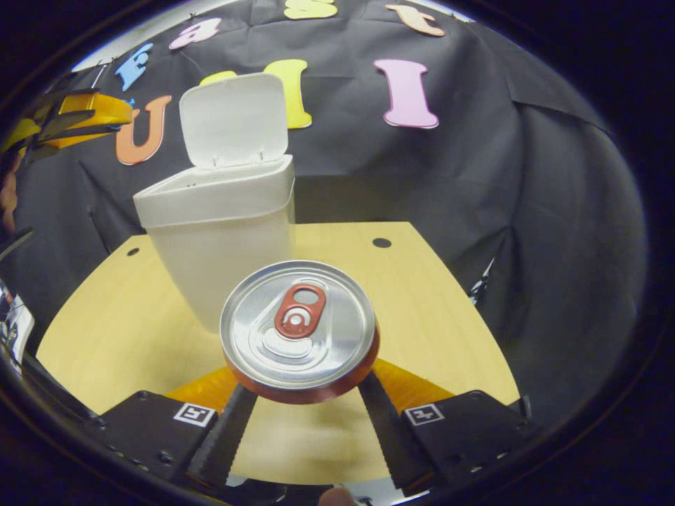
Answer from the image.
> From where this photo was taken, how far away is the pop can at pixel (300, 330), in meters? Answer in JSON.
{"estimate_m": 0.089}
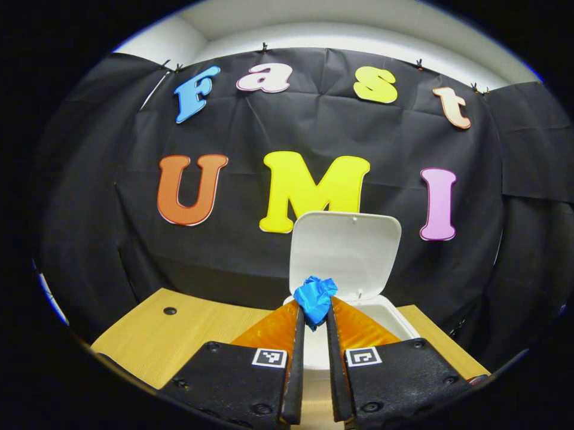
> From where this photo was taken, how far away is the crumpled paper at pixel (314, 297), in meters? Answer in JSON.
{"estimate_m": 0.130}
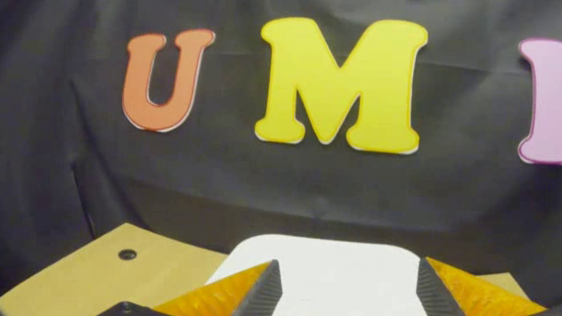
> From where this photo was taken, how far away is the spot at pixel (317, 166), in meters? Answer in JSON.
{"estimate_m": 0.579}
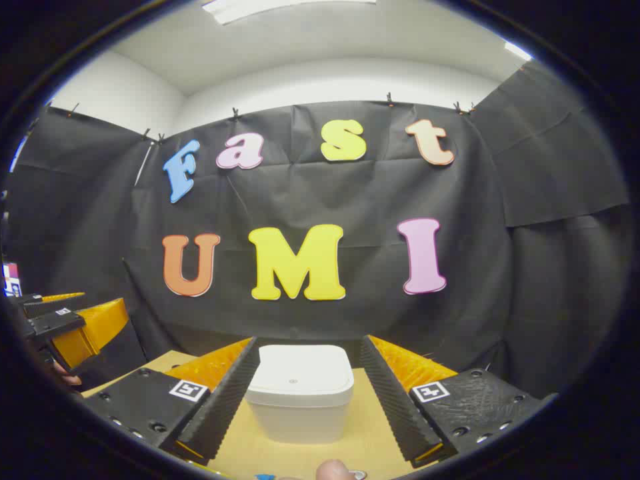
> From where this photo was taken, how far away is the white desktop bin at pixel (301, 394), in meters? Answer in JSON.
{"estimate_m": 0.246}
